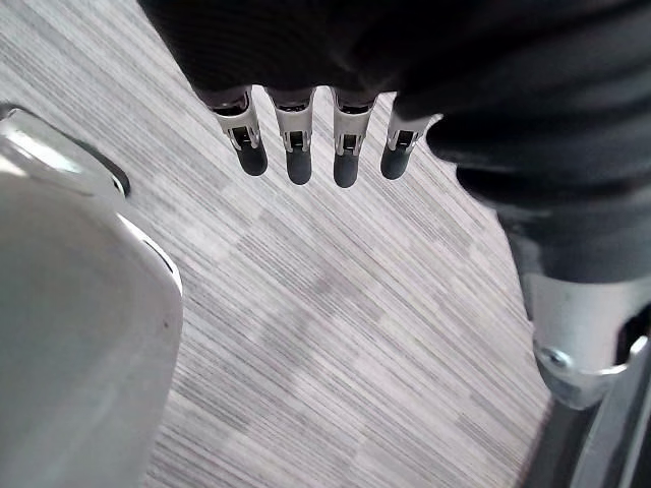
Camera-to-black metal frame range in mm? 724
